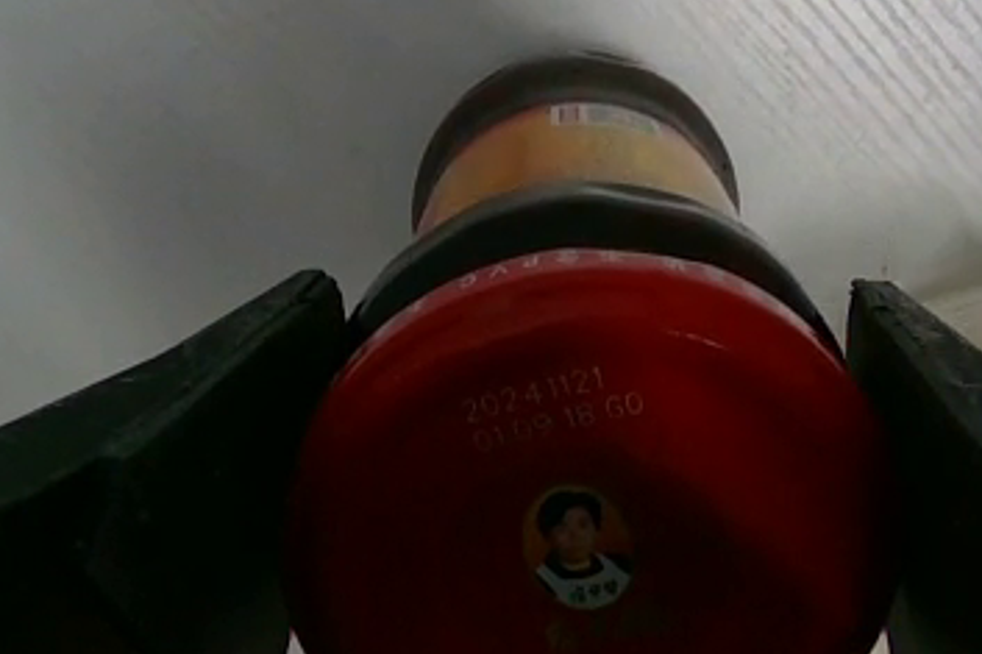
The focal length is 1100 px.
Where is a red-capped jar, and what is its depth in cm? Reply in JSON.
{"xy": [591, 532], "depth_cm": 10.6}
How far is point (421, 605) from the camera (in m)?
0.106
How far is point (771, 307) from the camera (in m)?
0.108
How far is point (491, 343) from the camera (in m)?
0.102
